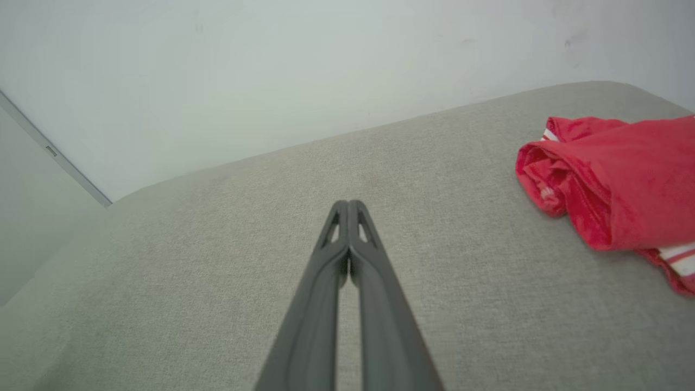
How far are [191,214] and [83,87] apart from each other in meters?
0.649

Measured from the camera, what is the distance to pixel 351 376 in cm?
18.6

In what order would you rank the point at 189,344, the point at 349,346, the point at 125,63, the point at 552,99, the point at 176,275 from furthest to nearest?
the point at 125,63
the point at 552,99
the point at 176,275
the point at 189,344
the point at 349,346

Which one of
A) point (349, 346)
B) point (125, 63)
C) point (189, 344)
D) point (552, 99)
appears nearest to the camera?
point (349, 346)

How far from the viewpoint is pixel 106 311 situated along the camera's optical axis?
30.7 cm

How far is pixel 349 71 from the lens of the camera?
60.1 centimetres

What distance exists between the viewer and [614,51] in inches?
19.86

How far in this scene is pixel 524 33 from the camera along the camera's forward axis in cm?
51.4

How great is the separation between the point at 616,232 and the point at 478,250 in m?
0.089

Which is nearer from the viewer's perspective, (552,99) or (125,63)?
(552,99)

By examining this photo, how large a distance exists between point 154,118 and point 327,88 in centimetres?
51.1

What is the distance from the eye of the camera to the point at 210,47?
0.604 meters

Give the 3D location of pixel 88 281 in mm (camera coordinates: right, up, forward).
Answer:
(-373, -127, 369)

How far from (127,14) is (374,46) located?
0.569m

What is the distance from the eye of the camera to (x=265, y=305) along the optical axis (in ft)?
0.807

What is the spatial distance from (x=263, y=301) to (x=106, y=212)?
58.5 cm

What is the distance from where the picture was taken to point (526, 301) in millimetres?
186

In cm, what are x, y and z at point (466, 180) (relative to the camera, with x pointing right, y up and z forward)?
(13.1, 1.5, 28.9)

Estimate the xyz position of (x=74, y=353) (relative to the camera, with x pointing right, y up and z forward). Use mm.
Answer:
(-302, -178, 276)

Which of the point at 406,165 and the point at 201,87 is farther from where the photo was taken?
the point at 201,87

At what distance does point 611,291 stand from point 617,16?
0.602 meters

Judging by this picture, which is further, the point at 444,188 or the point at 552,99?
the point at 552,99

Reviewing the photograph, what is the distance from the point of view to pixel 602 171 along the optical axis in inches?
7.55
